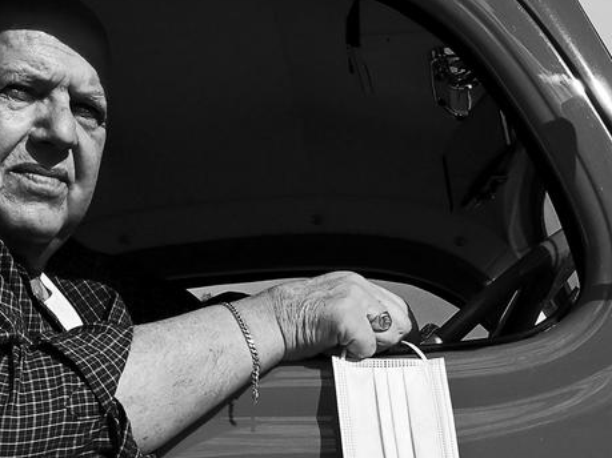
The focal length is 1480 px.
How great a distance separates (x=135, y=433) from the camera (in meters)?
1.64

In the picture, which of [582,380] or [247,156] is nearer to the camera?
[582,380]

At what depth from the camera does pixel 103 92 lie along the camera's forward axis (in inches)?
84.3

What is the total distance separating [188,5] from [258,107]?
20.9 inches

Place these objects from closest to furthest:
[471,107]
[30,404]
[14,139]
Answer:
[30,404] → [14,139] → [471,107]

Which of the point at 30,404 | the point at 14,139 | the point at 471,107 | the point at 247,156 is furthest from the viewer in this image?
the point at 247,156

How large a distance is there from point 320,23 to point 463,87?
256 mm

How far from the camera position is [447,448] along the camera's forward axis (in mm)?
1685

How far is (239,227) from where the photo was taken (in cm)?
335

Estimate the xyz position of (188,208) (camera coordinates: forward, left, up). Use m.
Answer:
(3.31, 0.26, 0.05)

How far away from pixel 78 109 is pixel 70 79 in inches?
2.2

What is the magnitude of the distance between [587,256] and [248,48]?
3.13ft

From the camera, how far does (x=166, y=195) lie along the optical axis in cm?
325

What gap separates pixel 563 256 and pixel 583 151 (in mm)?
187

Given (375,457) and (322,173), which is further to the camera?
(322,173)

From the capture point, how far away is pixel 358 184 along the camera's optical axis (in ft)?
10.4

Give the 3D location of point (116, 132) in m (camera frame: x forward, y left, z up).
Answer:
(3.00, 0.39, 0.20)

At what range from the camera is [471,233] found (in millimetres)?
2999

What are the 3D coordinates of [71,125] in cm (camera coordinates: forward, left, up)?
(206, 33, 14)

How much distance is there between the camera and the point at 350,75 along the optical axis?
2664mm

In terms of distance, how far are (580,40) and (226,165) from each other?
1.36 m

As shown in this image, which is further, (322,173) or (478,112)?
(322,173)

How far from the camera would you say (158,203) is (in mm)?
3282
